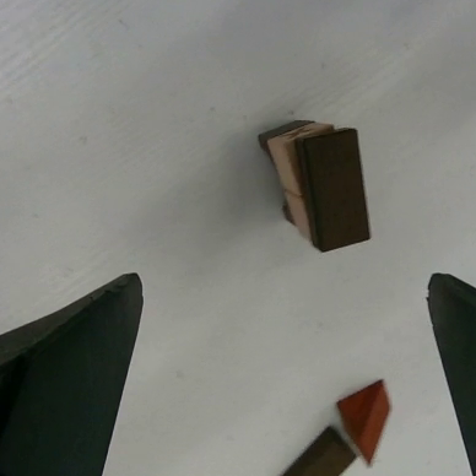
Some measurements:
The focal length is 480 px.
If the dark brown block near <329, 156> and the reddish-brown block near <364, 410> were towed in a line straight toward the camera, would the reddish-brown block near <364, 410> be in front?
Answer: no
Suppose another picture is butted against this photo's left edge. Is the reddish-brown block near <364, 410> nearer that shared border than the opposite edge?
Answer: no
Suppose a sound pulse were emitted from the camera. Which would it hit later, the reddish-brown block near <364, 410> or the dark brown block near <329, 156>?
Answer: the reddish-brown block
